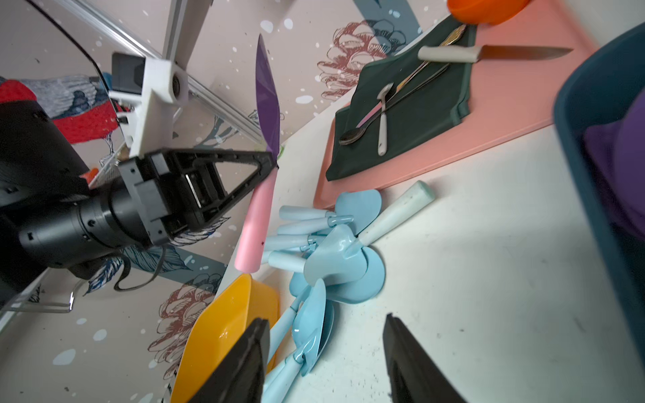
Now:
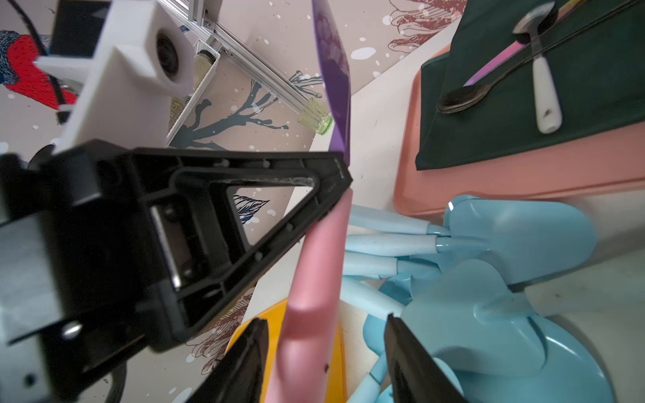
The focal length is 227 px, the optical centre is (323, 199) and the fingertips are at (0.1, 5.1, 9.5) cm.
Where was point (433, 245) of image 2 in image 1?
[326, 222]
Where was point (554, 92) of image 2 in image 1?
[386, 134]
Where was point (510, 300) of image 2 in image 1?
[355, 242]
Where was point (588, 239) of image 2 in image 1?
[379, 204]
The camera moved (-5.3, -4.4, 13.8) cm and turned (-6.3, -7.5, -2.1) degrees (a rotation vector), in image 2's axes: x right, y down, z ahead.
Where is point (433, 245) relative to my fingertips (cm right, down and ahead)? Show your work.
Match in image 1: (326, 222)
Lens distortion: small
Without the rotation = (326, 222) rotated by (6.3, 7.5, 2.1) degrees = (355, 198)
Parallax in x = 355 − 433 = -78 px
Pixels from centre = 355 − 323 = 32 px
Depth = (focal length × move right − pixels from centre × move ahead) ÷ parallax = (227 × (-5.3) − 32 × 13.8) ÷ (-78) = (-1203.1 − 441.6) ÷ (-78) = -1644.7 ÷ (-78) = 21.1 cm
Right of the camera ≈ 10.2 cm
Down from the camera ≈ 4.0 cm
From the fingertips = (right, down, depth) − fingertips = (10.2, 4.0, 21.1) − (0.1, 5.1, 9.5) = (10.1, -1.1, 11.6) cm
Between the fingers? no
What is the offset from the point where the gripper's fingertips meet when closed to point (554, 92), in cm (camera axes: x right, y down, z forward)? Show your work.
Match in image 1: (386, 134)
Lens distortion: small
Without the rotation = (386, 134) rotated by (6.3, 7.5, 2.1) degrees = (426, 105)
Parallax in x = 426 − 554 = -128 px
Pixels from centre = 426 − 323 = 103 px
Depth = (focal length × move right − pixels from centre × move ahead) ÷ parallax = (227 × (-5.3) − 103 × 13.8) ÷ (-128) = (-1203.1 − 1421.4) ÷ (-128) = -2624.5 ÷ (-128) = 20.5 cm
Right of the camera ≈ 21.0 cm
Down from the camera ≈ -9.0 cm
From the fingertips = (right, down, depth) − fingertips = (21.0, -9.0, 20.5) − (0.1, 5.1, 9.5) = (20.9, -14.1, 11.0) cm
Between the fingers? no
